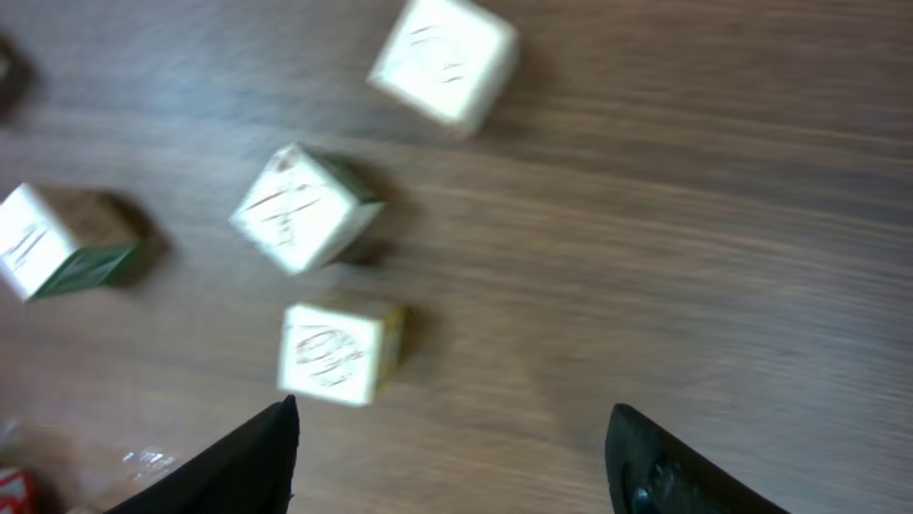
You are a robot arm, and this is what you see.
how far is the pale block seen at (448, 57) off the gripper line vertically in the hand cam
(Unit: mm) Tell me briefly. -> You need 68 mm up.
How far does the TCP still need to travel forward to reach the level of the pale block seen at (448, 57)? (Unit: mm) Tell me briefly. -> Approximately 72 mm.
